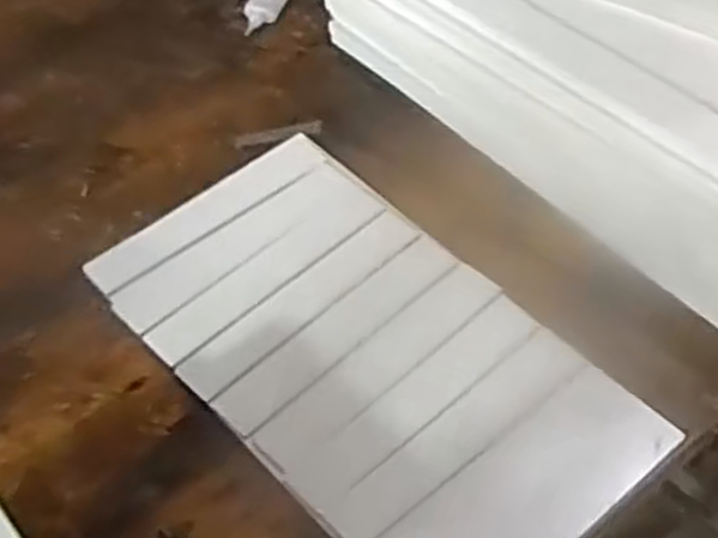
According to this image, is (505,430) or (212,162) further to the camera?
(212,162)

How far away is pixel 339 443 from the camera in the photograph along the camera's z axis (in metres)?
0.819

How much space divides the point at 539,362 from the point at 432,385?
0.107 meters

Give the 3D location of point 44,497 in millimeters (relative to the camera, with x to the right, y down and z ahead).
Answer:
(-272, 200, 769)

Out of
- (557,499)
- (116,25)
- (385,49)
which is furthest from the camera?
(116,25)

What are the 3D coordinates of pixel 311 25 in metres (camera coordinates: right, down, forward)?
(-0.060, -0.314, 1.233)

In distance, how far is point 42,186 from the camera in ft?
3.417

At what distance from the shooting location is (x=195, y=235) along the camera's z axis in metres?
0.991

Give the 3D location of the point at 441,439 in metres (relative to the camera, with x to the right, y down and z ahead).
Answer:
(0.077, 0.158, 0.809)

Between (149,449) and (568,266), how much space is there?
1.679 ft

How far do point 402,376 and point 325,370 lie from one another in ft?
0.251

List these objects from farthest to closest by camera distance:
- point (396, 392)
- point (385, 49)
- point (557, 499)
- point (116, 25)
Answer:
1. point (116, 25)
2. point (385, 49)
3. point (396, 392)
4. point (557, 499)

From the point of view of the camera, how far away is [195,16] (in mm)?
1247

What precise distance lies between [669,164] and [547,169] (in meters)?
0.123

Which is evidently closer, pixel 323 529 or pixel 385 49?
pixel 323 529

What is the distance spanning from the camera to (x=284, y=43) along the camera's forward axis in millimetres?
1211

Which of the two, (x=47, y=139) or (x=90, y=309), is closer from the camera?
(x=90, y=309)

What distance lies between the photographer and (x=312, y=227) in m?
0.990

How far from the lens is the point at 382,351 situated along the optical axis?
0.890 m

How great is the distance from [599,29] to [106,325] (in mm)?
564

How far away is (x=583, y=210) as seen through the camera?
91.2 centimetres

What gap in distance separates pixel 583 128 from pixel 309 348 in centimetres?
35.1

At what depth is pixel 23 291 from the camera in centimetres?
94.2
